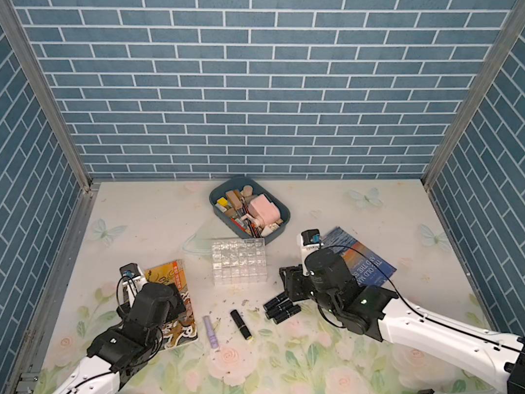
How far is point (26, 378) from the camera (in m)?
0.851
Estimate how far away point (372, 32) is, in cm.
88.7
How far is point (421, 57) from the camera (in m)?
0.939
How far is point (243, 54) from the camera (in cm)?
93.0
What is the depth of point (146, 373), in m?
0.836
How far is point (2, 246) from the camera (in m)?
0.843
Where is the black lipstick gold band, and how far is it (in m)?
(246, 332), 0.893 m
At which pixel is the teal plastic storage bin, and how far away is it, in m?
(245, 205), 1.118 m
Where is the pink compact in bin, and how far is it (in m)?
(260, 207), 1.068 m
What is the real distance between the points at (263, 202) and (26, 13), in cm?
75.8
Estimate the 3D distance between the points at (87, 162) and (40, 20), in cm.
45.3
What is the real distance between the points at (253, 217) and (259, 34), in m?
0.490
